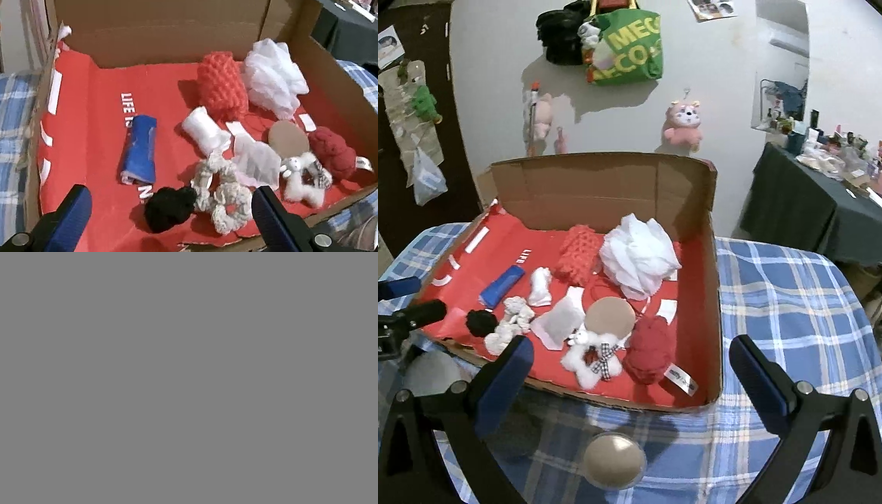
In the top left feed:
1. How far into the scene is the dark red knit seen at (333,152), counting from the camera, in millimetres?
230 millimetres
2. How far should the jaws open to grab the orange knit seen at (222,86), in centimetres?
5 centimetres
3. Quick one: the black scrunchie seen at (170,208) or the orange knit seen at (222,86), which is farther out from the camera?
the orange knit
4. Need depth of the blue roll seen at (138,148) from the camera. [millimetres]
220 millimetres
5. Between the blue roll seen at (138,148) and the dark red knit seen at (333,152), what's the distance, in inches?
8 inches
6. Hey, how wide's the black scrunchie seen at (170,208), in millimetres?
43 millimetres
